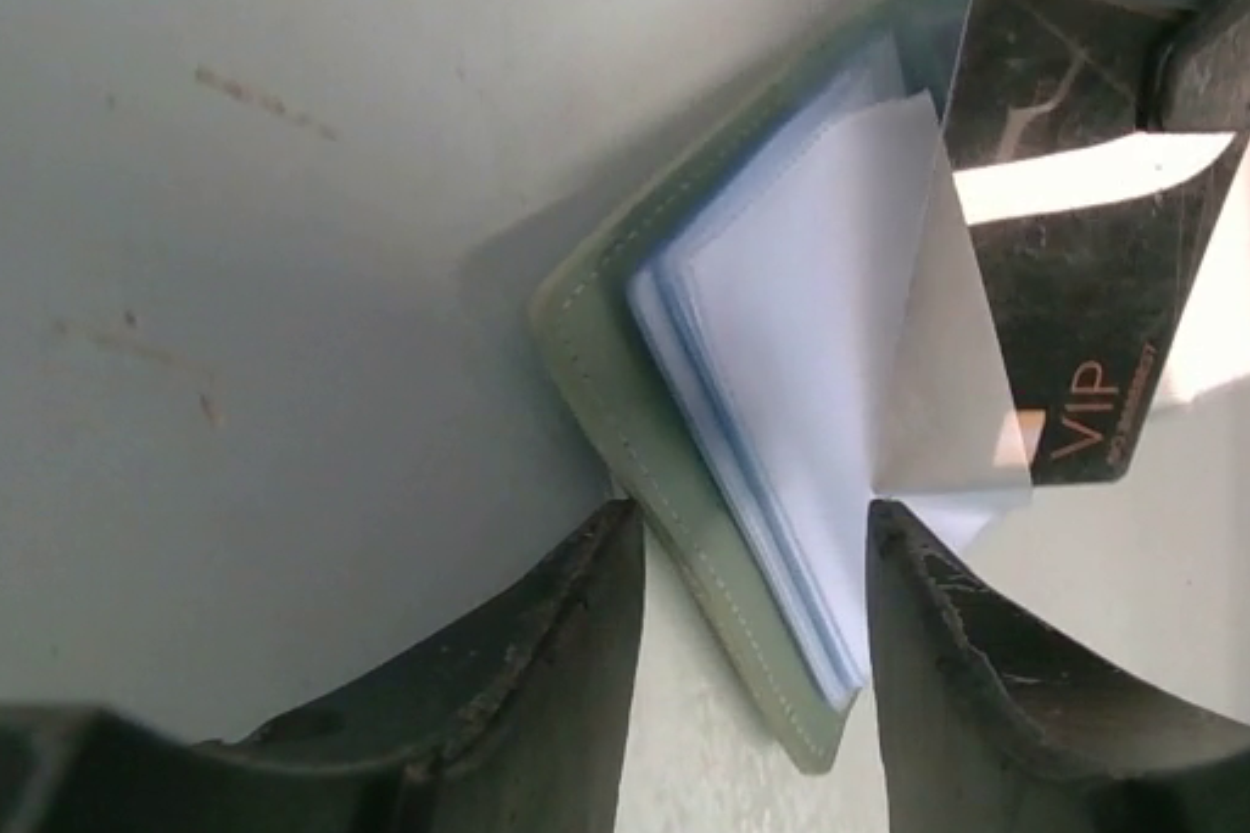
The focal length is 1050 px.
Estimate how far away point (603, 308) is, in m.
0.140
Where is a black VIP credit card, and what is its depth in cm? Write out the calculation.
Pixel: (1085, 237)
Edges: (1026, 438), (1123, 3)
Size in pixels = √((1123 − 1026)² + (438 − 3)²) = 446 px
Actual size ≈ 7.4 cm
Depth = focal length × actual size / size in pixels = 1050 × 7.4 / 446 = 17.4 cm
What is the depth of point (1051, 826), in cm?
5.4
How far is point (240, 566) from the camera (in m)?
0.115
